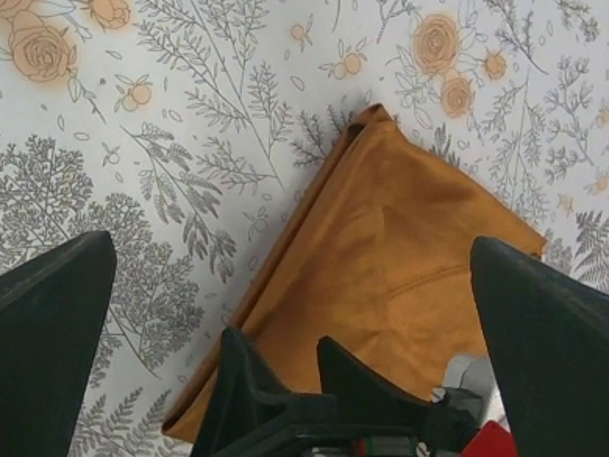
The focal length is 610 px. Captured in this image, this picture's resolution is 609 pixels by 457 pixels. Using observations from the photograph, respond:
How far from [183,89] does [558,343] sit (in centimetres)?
26.5

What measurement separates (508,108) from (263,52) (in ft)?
0.654

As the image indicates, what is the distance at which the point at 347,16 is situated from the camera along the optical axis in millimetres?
360

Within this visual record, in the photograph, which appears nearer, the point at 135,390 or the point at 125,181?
the point at 125,181

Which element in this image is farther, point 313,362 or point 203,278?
point 313,362

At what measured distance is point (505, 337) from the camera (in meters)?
0.130

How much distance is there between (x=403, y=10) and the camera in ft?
1.235

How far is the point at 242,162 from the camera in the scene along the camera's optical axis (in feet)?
1.165

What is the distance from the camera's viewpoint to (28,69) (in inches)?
11.34

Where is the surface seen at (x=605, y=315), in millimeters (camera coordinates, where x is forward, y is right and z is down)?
(96, 46, 13)

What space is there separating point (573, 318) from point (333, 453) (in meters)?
0.165

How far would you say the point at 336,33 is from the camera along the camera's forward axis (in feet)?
1.180

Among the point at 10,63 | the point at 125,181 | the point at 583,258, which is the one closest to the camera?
the point at 10,63

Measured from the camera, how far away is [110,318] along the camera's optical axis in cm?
34.5

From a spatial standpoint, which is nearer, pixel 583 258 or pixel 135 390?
pixel 135 390

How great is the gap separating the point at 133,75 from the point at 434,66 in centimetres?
19.8

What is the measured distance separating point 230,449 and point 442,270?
232 mm

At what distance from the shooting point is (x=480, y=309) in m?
0.146

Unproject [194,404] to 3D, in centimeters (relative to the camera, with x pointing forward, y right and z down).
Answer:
(36.6, -6.4, 10.2)

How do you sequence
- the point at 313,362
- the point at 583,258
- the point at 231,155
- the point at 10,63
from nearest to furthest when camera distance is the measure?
the point at 10,63
the point at 231,155
the point at 313,362
the point at 583,258

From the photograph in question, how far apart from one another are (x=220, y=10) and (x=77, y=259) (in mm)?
231

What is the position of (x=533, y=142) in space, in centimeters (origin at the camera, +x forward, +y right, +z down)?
(46.3, 17.4, -6.6)

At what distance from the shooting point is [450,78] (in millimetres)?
409
